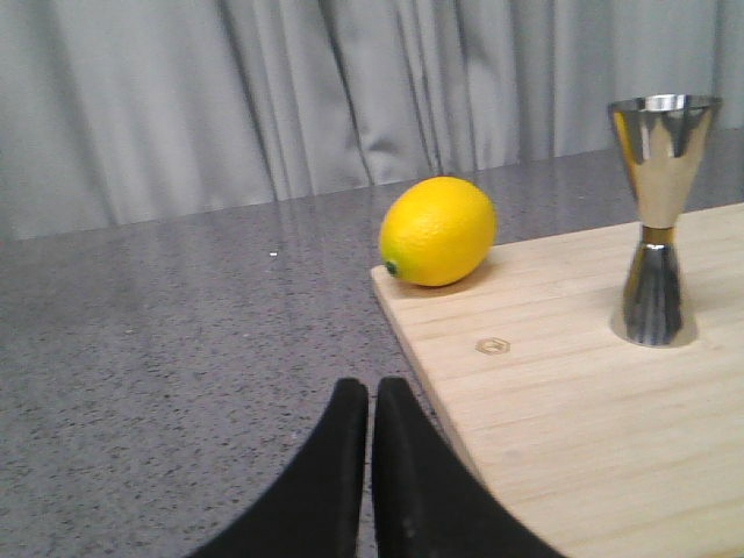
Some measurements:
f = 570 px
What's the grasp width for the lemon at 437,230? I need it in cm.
7.6 cm
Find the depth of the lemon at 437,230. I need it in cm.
34.1 cm
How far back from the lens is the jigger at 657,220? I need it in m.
0.273 m
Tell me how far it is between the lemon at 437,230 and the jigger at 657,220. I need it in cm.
11.8 cm
